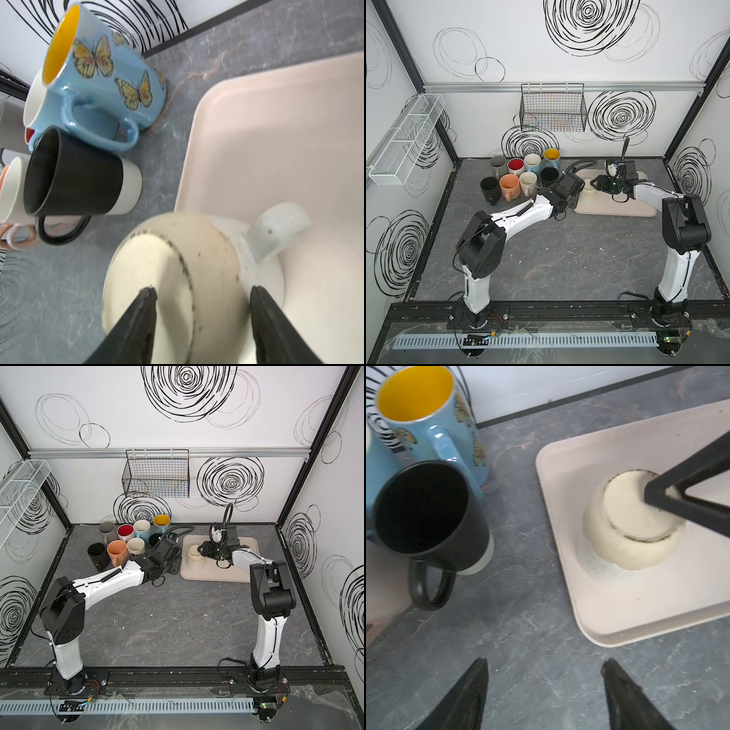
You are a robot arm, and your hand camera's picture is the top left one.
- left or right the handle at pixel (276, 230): Right.
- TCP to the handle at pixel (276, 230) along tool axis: 0.7 inches.
